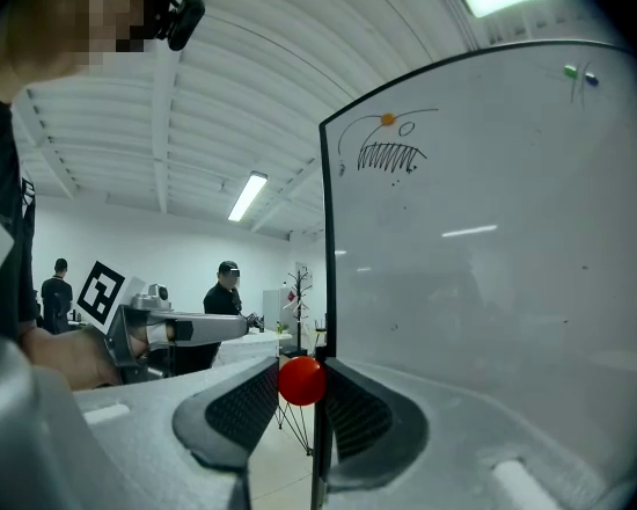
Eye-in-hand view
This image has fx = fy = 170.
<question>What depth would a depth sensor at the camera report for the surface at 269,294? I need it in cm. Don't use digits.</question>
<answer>three hundred nineteen centimetres</answer>
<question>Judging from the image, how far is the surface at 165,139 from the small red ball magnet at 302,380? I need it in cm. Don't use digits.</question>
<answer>two hundred forty-six centimetres</answer>
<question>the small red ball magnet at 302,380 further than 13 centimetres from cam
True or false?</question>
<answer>false</answer>
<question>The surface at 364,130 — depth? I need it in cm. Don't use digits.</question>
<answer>thirty-five centimetres</answer>
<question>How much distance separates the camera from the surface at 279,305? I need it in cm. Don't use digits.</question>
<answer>two hundred eighty-four centimetres</answer>
